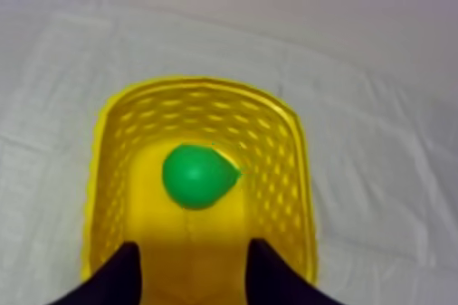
1. Looking at the picture, what's the actual width of the green pear at (199, 176), in cm?
6.7 cm
2. Is the yellow basket at (103, 181) or the green pear at (199, 176) the nearer one?
the yellow basket
